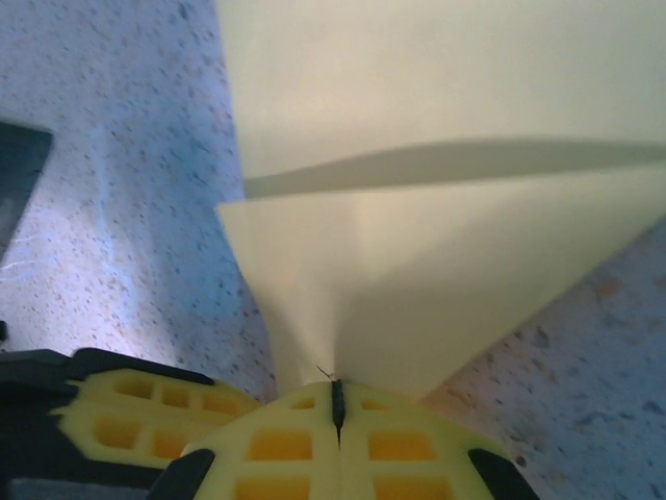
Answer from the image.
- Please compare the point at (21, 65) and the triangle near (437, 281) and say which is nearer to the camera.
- the triangle near (437, 281)
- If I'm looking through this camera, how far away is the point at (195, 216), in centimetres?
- approximately 13.1 cm
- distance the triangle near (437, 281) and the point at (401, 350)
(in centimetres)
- approximately 1.8 cm
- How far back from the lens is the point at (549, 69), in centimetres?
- approximately 6.1 cm
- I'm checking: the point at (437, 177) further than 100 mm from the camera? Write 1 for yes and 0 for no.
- 0
